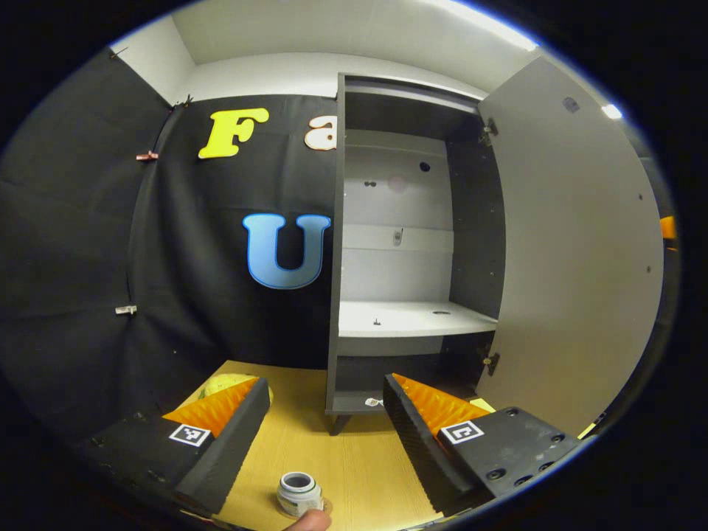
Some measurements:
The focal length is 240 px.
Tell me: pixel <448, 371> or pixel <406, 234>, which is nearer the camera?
pixel <448, 371>
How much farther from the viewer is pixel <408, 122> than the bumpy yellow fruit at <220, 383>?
104mm
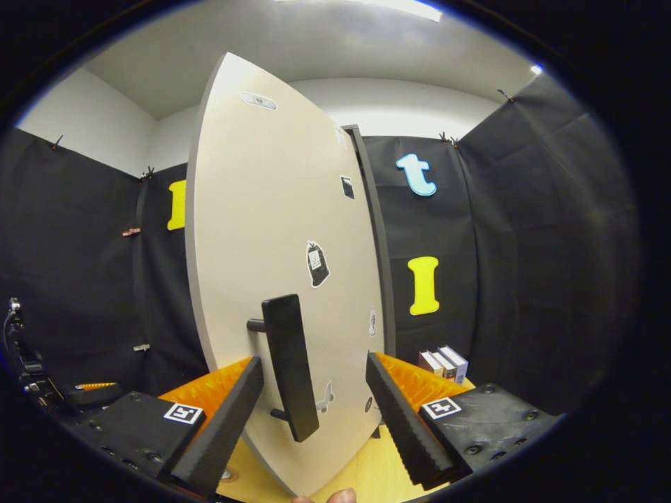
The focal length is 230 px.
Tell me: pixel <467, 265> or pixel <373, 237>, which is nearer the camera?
pixel <373, 237>
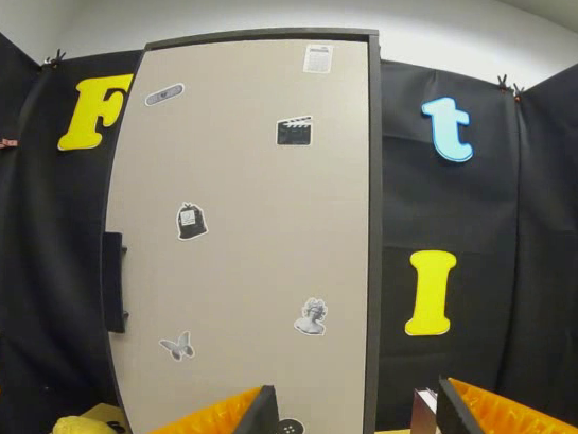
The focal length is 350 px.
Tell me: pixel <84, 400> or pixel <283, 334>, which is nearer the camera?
pixel <283, 334>
